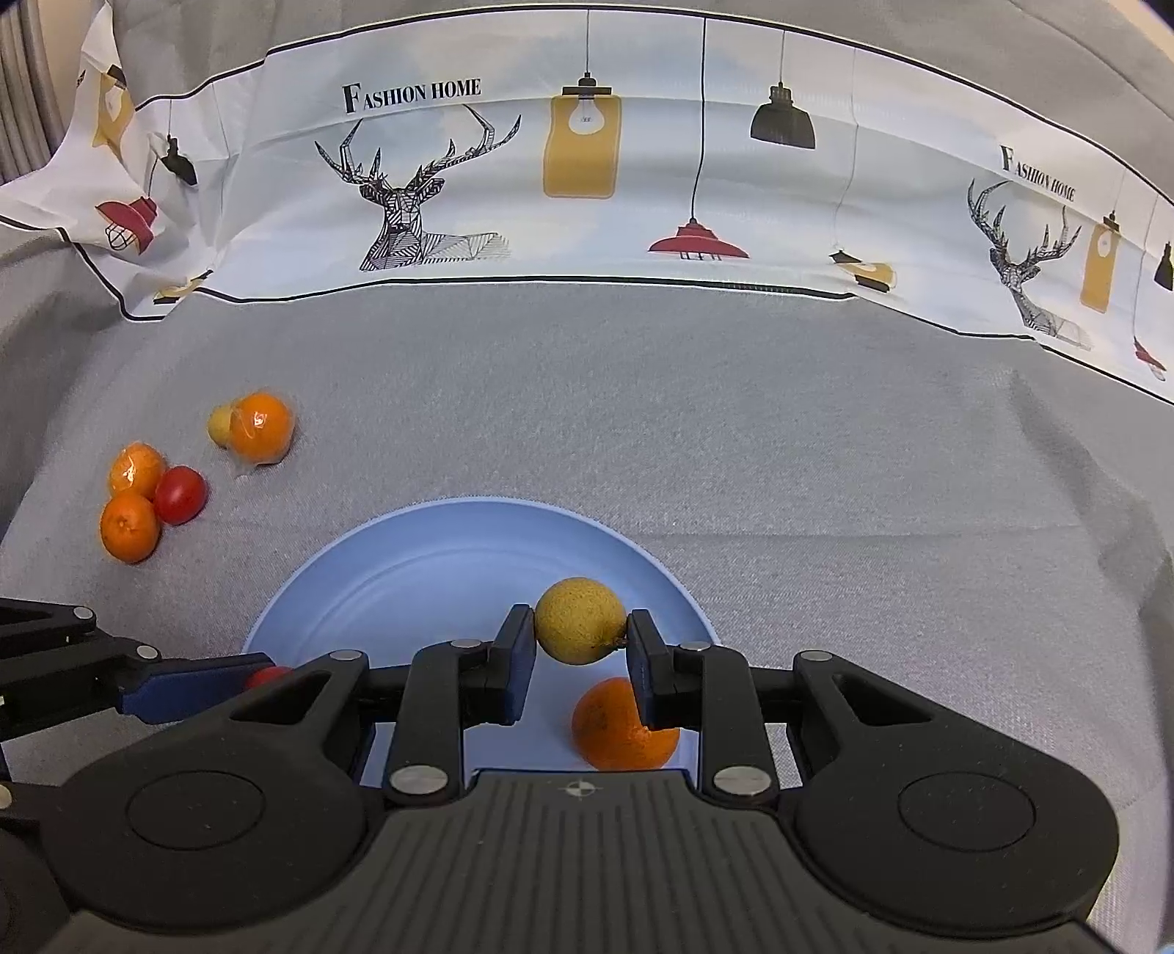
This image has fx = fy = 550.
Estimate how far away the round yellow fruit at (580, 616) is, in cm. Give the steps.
True size: about 2.3 cm
Edges: (580, 577), (580, 664)
Size in pixels = 664 - 577 = 87 px
Distance from the camera = focal length * true size / size in pixels = 550 * 2.3 / 87 = 14.5 cm
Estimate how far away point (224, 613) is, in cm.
22.3
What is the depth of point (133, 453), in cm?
24.1
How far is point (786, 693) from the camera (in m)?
0.09
